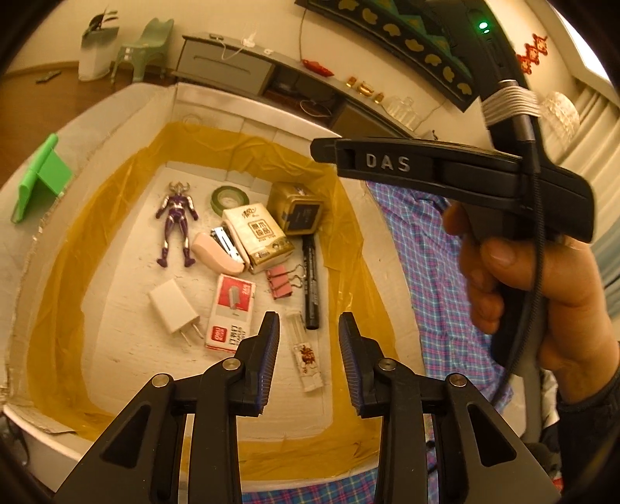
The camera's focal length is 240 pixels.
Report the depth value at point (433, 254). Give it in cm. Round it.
Approximately 44 centimeters.
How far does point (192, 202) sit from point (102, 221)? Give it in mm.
Approximately 124 millimeters.
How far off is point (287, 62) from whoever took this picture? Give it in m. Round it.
Approximately 1.08 meters.
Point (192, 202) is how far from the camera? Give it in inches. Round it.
Approximately 10 inches.
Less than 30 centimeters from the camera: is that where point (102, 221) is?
Yes.
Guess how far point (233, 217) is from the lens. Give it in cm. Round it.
Approximately 24 centimeters.
